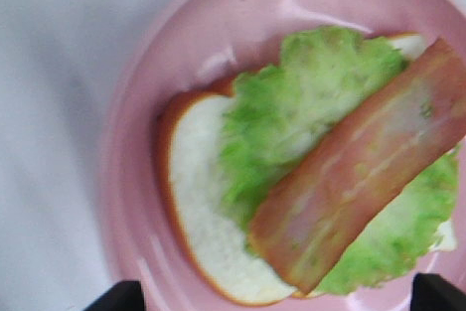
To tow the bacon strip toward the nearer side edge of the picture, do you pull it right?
Yes.

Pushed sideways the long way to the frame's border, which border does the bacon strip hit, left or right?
Left.

